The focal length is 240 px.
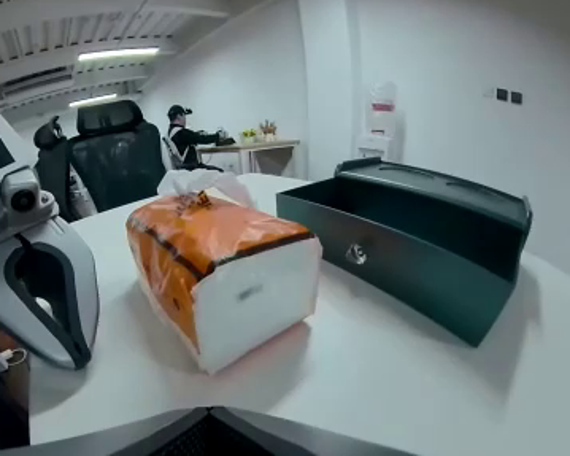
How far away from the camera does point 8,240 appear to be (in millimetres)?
87

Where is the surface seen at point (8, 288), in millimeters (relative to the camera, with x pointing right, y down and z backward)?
(-153, 24, -75)

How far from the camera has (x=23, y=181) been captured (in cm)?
9.5

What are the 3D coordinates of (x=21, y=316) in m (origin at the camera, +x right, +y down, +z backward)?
(-0.141, 0.041, -0.073)

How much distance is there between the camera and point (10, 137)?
3.97 inches

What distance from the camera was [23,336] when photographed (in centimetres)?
6.8

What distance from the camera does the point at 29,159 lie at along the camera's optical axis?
0.107 metres

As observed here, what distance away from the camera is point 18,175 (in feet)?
0.310

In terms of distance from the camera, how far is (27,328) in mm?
73

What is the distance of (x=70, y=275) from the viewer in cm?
11.2

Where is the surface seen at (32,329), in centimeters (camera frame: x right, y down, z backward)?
(-13.5, 4.9, -7.5)

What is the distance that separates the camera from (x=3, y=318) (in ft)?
0.208
